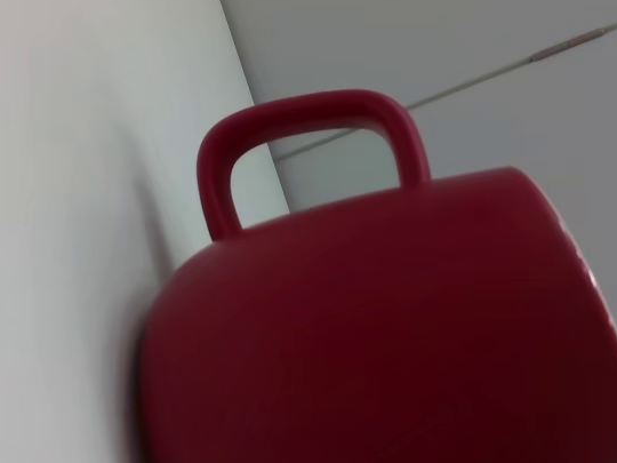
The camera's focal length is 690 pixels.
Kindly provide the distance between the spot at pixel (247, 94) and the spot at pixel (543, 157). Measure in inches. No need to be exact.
8

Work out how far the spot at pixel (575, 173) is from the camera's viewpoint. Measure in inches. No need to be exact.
18

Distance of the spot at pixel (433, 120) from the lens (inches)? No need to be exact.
18

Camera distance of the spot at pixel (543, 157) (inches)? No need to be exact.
18

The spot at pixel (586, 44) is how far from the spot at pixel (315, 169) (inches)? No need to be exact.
7

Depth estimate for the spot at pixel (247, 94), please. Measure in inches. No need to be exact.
19

